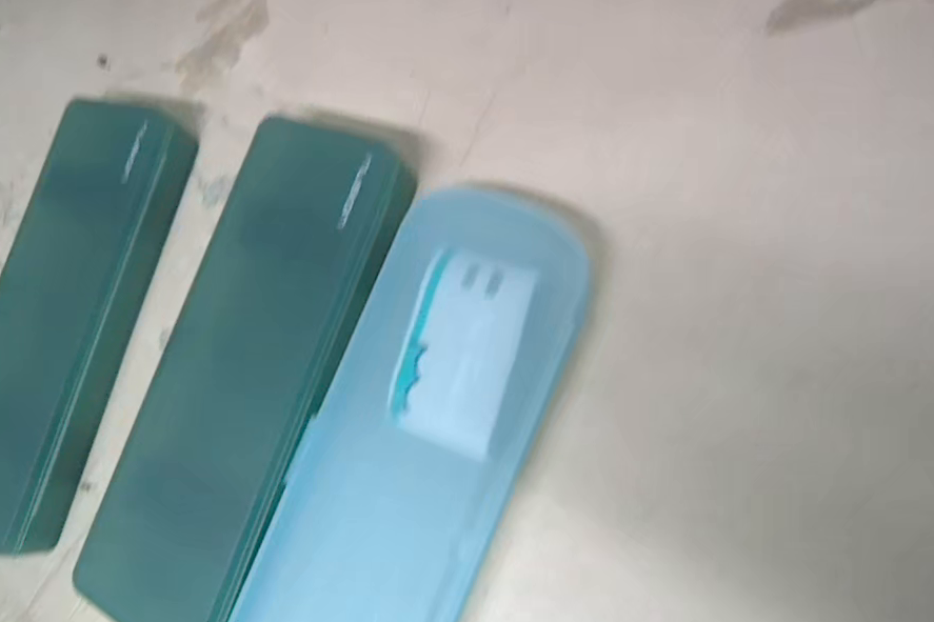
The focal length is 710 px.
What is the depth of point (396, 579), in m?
0.237
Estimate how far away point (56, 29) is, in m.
0.423
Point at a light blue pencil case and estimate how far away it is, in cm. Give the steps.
Pixel: (417, 442)
Edge pixels: (286, 480), (482, 560)
Size in pixels = √((482 − 286)² + (560 − 480)²) = 212 px
True size ≈ 7.8 cm
Distance from the camera = focal length × true size ÷ size in pixels = 710 × 7.8 ÷ 212 = 26.1 cm
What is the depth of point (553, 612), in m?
0.230
